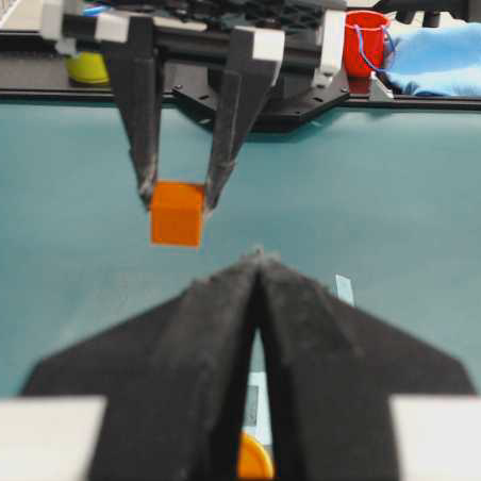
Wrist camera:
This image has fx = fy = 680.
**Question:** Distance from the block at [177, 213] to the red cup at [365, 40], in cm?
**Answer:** They're about 69.3 centimetres apart.

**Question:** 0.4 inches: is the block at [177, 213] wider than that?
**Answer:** Yes

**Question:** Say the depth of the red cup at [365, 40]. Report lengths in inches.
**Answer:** Close to 35.1 inches.

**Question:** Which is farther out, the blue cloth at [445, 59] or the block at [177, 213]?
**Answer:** The blue cloth.

